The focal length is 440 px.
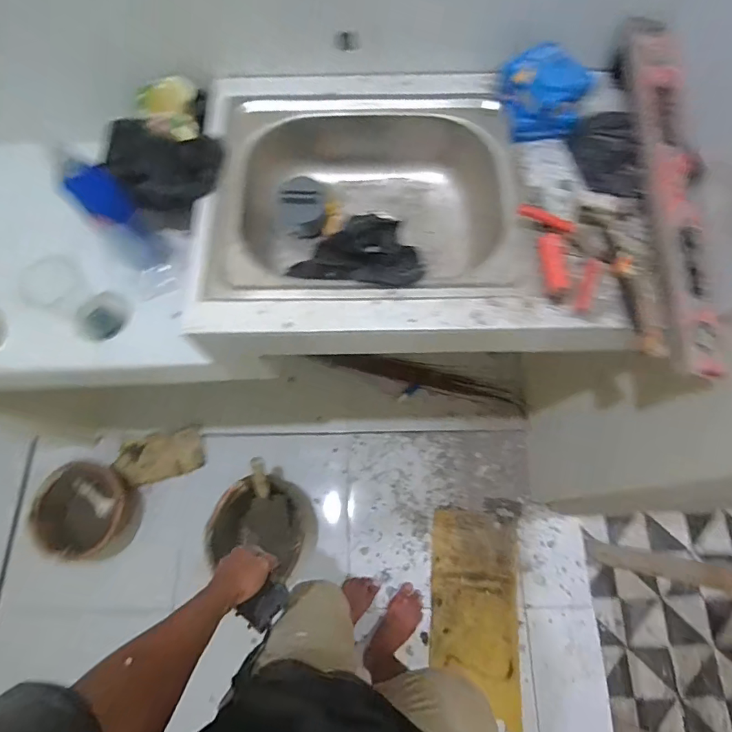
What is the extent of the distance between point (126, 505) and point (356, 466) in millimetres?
691

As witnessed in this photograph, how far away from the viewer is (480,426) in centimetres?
141.4

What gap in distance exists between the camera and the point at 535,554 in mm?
1316

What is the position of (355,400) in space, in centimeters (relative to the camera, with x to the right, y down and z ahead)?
(-3.5, 11.1, 145.0)

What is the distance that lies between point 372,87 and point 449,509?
3.666 feet

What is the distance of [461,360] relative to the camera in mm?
1423

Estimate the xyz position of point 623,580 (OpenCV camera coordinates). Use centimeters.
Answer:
(78.3, 65.3, 135.0)

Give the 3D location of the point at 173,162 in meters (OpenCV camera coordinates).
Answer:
(-0.304, -0.322, 0.703)

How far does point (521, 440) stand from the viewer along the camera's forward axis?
1375 millimetres

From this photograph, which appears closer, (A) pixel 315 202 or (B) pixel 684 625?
(A) pixel 315 202

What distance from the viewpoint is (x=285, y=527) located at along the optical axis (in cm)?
129.5

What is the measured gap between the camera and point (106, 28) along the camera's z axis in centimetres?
93.7

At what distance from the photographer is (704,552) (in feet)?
4.456

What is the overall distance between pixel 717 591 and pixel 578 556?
1.430 ft

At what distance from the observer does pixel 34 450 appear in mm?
1398

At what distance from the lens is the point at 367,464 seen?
4.607ft

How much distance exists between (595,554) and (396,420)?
0.750 m

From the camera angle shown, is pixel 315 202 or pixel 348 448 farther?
pixel 348 448

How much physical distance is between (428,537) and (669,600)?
0.758 m

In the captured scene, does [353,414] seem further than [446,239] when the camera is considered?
Yes

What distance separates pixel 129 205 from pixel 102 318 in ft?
0.665
